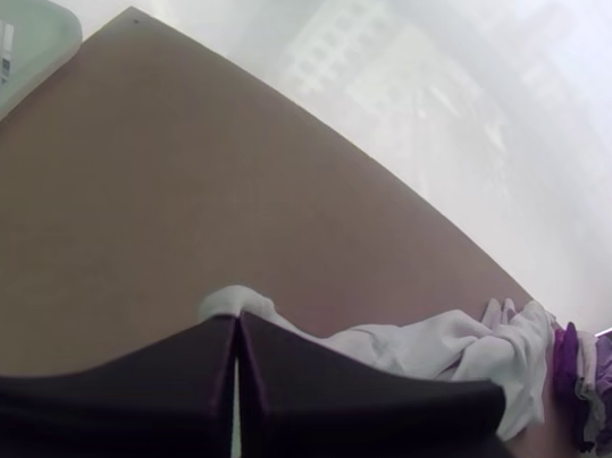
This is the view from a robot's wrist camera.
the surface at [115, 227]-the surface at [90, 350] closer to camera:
the surface at [90, 350]
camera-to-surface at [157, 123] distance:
33.7 cm
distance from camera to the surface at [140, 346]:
24.7 cm
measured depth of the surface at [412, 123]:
70.6 cm
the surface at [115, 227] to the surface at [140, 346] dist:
9.3 cm
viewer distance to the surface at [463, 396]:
4.3 cm
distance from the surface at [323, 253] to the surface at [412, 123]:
43.1 cm
